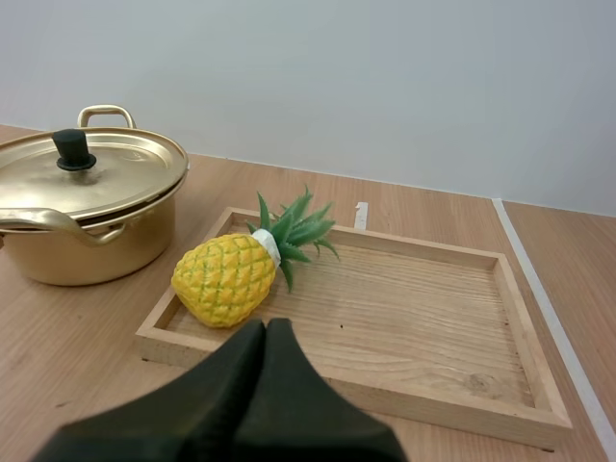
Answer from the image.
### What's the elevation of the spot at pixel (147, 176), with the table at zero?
about 7.1 centimeters

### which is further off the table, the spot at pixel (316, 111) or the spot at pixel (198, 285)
the spot at pixel (316, 111)

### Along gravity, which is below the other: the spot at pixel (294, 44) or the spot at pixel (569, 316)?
the spot at pixel (569, 316)

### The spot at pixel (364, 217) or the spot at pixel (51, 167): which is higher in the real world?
the spot at pixel (51, 167)

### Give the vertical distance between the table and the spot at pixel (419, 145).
about 5.5 centimeters

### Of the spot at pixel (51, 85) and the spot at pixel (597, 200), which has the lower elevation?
the spot at pixel (597, 200)

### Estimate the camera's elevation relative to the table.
about 22.1 centimeters

